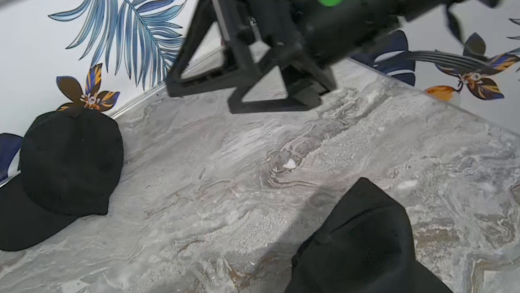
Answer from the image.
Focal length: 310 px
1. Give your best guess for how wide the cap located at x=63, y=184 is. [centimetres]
14 cm.
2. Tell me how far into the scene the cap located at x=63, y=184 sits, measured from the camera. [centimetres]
44 cm.
